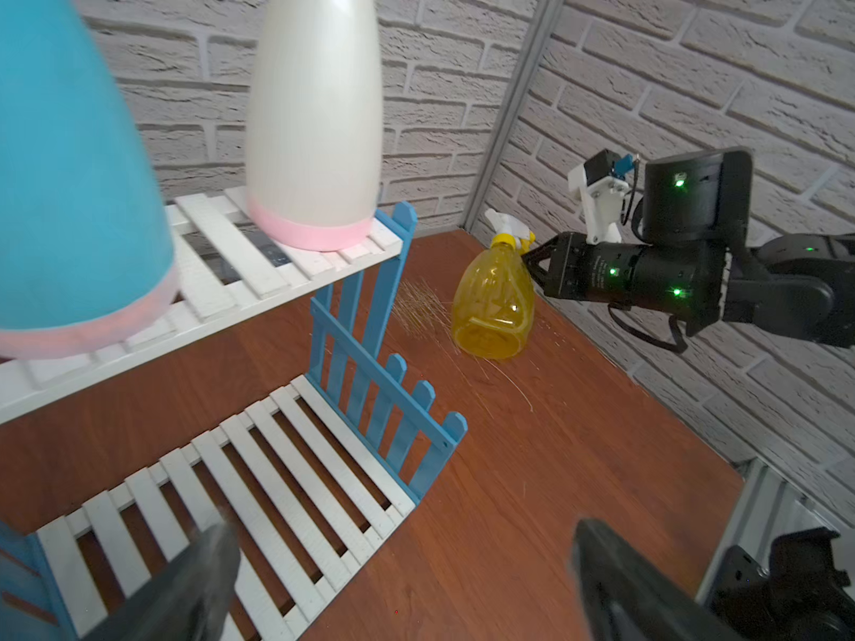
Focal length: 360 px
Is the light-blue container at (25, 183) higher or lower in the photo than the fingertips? higher
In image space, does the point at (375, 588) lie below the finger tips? yes
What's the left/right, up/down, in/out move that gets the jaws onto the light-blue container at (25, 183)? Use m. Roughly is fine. 0.11 left / 0.08 up / 0.05 forward
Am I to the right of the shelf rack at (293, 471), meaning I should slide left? yes
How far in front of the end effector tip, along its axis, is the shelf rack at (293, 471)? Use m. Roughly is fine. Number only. 0.23
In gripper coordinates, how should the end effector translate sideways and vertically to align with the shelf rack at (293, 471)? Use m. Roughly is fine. 0.13 left / 0.22 down
